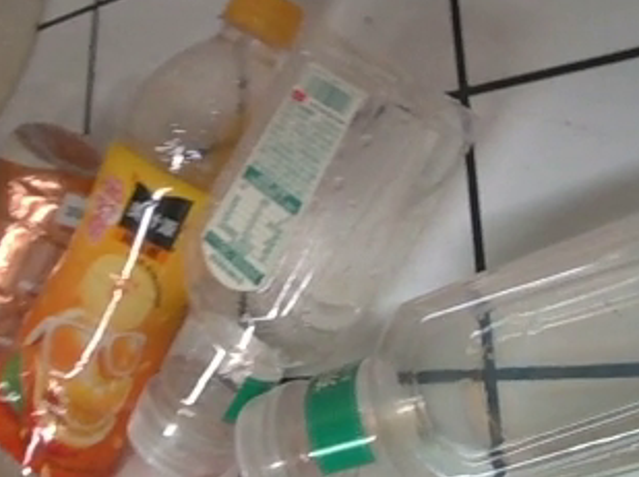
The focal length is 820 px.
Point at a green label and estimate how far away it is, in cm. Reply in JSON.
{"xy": [340, 442], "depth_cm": 23.7}
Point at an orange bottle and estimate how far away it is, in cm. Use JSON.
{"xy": [102, 325], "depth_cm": 29.9}
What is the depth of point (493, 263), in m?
0.28
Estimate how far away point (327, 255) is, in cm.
26.2
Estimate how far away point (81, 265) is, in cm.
30.6
